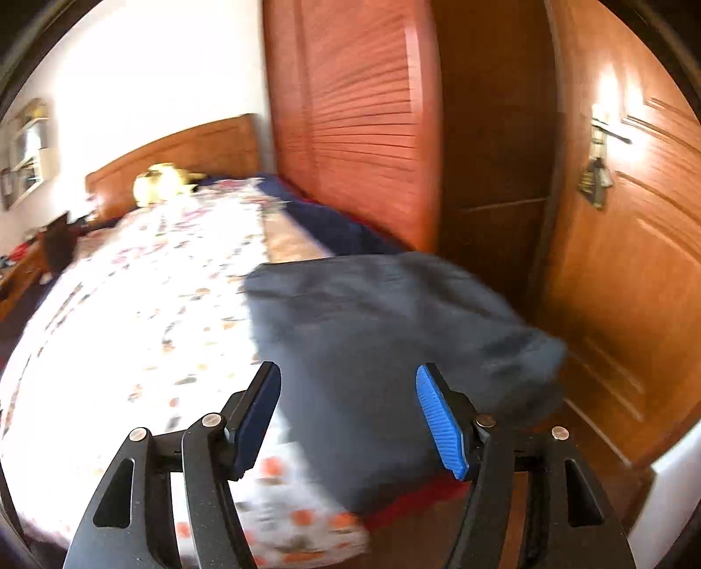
Answer this for the image: the spot at <299, 479> closer to the camera than the spot at <539, 206>? Return a boolean.
Answer: true
In the actual world, the spot at <274, 472> is how far from the spot at <119, 260> in cm?
Answer: roughly 69.5 cm
How far away does the spot at <157, 154> sit from the point where this was shot in cm?
Answer: roughly 119.7 cm
Tell me the distance between the camera and the spot at <119, 260>. Answer in cm.
Answer: roughly 52.0 cm
When you look at this picture and think about how far things are from the camera, which would you say is nearer, the spot at <274, 472> or the spot at <479, 145>?
Answer: the spot at <274, 472>
Tell me how far into the scene the spot at <462, 137> sits, measured from the camera. Answer in cm.
Answer: roughly 38.3 cm
Could you work out the distance between the spot at <157, 154> and the spot at <462, 137> in cm?
Answer: roughly 174.0 cm
